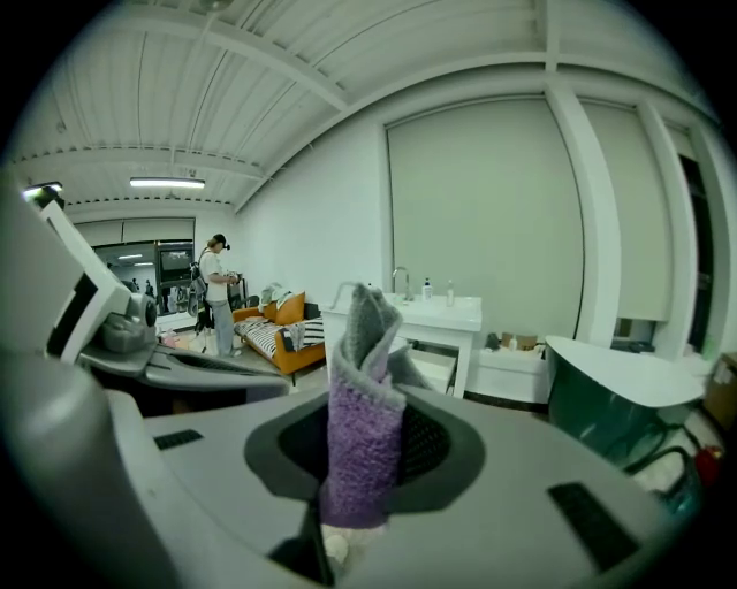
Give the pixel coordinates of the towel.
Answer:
(363,427)

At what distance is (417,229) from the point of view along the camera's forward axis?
138.3cm

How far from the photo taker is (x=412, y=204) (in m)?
1.37

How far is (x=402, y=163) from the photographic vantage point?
1.35 metres

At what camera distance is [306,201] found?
6.144 ft

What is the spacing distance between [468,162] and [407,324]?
1.35m

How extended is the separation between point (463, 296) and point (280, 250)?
7.755ft

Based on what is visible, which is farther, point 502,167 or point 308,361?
point 308,361

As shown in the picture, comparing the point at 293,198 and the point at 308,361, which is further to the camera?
the point at 293,198

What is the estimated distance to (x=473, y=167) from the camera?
104.9 centimetres

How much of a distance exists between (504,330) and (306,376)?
176.6 cm

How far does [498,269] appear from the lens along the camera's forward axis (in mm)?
1095

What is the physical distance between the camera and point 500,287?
43.29 inches

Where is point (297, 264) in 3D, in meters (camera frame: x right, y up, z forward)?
(-0.922, 0.410, 2.080)

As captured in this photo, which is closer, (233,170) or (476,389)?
(476,389)

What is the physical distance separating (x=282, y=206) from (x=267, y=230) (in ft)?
1.83

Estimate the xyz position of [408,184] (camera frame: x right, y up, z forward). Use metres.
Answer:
(0.332, 0.989, 1.361)

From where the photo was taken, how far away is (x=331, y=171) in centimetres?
161.2
